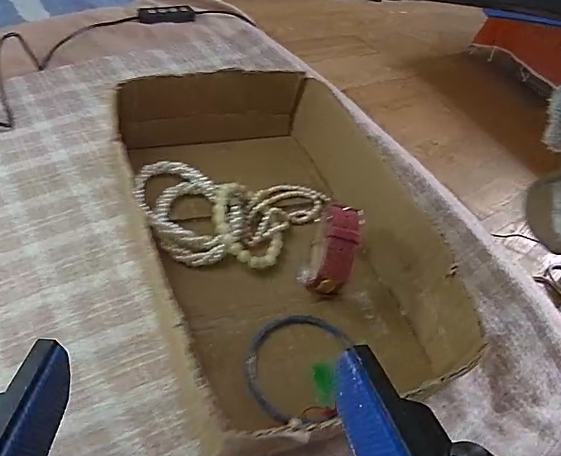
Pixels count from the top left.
Point column 447, row 195 or point column 278, row 261: which one is farther away from the camera? Reply in plain English. Answer: Farther: point column 447, row 195
Depth of point column 20, row 6 from the viewer, in centimeters? A rough figure will do. Reply in plain English. Answer: Estimated at 53cm.
Range to point column 324, row 173, in centimeters? A rough figure will do. Reply in plain English. Answer: Estimated at 41cm.
